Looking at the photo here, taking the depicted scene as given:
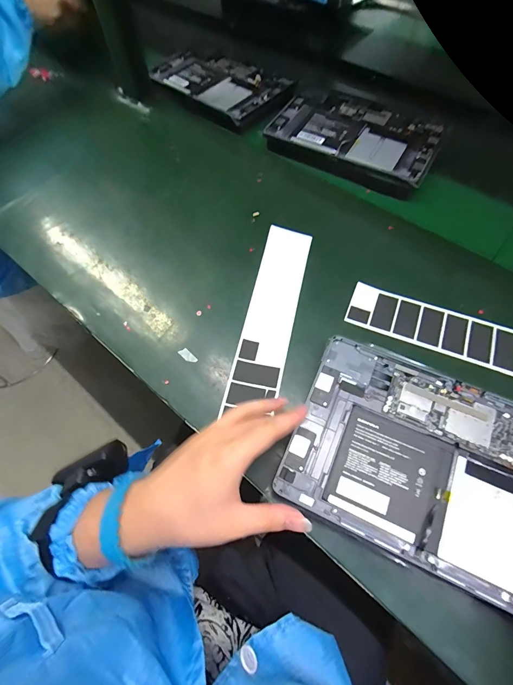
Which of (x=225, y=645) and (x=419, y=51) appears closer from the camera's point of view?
(x=225, y=645)

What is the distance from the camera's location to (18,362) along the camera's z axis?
1144 mm

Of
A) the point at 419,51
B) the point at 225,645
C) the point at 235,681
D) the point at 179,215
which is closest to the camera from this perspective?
the point at 235,681

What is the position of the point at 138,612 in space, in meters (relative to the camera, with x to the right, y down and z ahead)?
(-0.097, 0.221, 0.262)

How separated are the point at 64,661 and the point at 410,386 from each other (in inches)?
12.95

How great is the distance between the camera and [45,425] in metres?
1.13

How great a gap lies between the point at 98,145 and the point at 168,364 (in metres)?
0.49

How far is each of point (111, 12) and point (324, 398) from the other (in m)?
0.67

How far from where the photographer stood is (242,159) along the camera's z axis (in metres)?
0.51

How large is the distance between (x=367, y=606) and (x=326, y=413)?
0.35m

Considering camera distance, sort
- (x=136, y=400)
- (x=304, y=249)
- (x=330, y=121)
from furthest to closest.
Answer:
1. (x=136, y=400)
2. (x=330, y=121)
3. (x=304, y=249)

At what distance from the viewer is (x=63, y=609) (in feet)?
0.72

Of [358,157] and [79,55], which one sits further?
[79,55]

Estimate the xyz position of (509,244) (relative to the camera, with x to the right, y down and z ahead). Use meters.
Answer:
(0.334, -0.129, 0.423)

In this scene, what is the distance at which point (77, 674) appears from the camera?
187 millimetres

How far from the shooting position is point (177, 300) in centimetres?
40.7

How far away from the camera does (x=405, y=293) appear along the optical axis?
0.39m

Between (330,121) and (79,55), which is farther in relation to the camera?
(79,55)

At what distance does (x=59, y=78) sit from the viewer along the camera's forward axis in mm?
689

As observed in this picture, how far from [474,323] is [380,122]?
1.214 ft

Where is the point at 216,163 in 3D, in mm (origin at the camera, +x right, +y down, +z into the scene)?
(-65, -288, 514)

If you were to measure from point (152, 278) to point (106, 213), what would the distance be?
0.14 meters

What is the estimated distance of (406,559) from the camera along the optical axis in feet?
0.84
